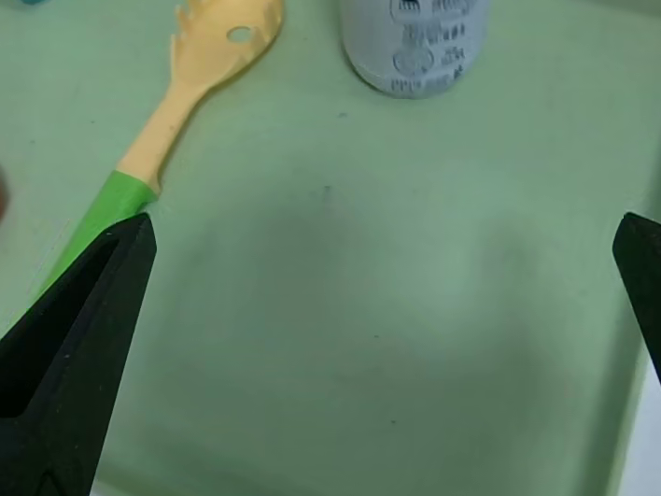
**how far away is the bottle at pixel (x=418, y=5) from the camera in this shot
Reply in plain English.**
In this image, the depth of the bottle at pixel (x=418, y=5) is roughly 184 millimeters.

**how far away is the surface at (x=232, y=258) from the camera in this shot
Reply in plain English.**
In this image, the depth of the surface at (x=232, y=258) is roughly 206 millimeters.

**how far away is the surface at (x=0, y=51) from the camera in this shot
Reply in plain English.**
In this image, the depth of the surface at (x=0, y=51) is roughly 252 millimeters.

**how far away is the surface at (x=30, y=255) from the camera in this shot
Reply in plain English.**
In this image, the depth of the surface at (x=30, y=255) is roughly 211 millimeters.

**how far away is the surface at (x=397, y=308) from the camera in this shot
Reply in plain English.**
In this image, the depth of the surface at (x=397, y=308) is roughly 195 millimeters.

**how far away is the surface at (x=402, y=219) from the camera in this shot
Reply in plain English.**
In this image, the depth of the surface at (x=402, y=219) is roughly 208 millimeters.

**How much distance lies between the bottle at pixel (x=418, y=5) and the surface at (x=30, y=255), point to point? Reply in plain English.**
The vector from the bottle at pixel (x=418, y=5) to the surface at (x=30, y=255) has a length of 153 millimeters.

